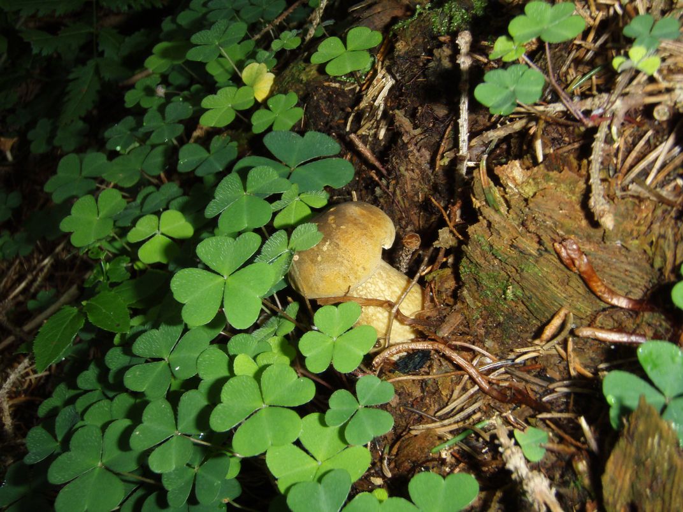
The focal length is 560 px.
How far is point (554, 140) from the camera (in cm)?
18.1
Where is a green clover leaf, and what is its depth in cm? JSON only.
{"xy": [316, 455], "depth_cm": 18.5}
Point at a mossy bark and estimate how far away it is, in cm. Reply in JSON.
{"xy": [531, 258], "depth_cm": 19.1}
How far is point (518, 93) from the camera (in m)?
0.17
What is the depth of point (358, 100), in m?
0.26
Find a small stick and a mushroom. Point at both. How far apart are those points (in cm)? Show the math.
Small stick: pixel (464, 366), depth ≈ 19.9 cm
Mushroom: pixel (357, 265), depth ≈ 20.9 cm
Offset across the image ≈ 5.1 cm
Depth offset = 20.9 − 19.9 = 1.0 cm
Distance = √(offset across the image² + depth offset²) = √(5.1² + 1.0²) = 5.2 cm
